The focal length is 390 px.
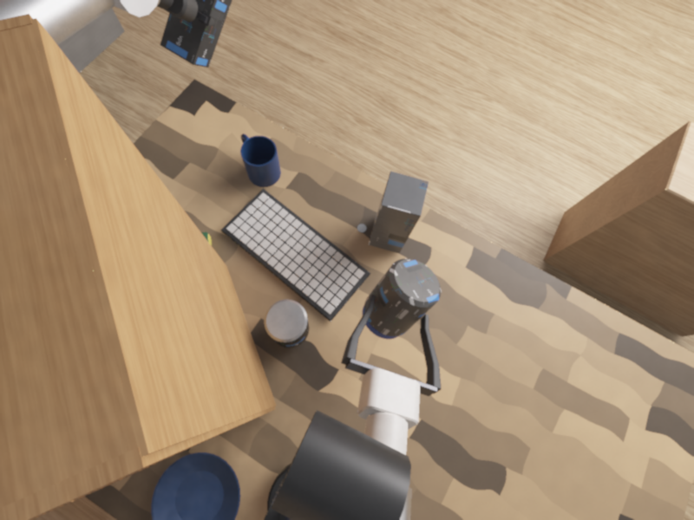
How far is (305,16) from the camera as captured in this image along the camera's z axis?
6.152 ft

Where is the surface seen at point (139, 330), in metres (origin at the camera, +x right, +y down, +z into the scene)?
(-0.125, 0.042, 0.232)

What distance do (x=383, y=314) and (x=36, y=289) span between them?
0.46m

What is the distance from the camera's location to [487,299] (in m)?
0.81

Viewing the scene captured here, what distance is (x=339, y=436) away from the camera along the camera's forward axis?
36.5cm

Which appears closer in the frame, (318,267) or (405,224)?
(405,224)

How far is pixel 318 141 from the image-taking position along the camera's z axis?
1654 mm

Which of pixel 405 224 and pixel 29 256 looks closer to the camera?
pixel 29 256

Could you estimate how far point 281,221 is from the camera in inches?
32.47

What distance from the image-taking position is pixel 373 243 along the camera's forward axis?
82.2cm

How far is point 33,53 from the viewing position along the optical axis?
25.6 centimetres

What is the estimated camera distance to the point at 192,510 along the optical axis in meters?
0.66

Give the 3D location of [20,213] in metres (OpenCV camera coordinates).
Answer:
(-0.186, -0.026, 0.220)

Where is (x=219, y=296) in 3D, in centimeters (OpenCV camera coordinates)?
(-18.6, 5.3, 56.1)

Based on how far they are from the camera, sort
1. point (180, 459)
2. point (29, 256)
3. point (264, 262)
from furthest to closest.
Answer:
point (264, 262) → point (180, 459) → point (29, 256)

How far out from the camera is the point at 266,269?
0.80m

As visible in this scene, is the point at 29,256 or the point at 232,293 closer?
the point at 29,256

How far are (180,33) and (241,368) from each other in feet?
2.33

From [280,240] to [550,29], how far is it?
1983mm

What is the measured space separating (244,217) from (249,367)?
1.161ft

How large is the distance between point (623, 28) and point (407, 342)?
2.24 meters

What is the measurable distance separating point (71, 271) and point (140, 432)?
96 mm

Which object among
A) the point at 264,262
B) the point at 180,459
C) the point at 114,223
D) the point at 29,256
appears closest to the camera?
the point at 29,256
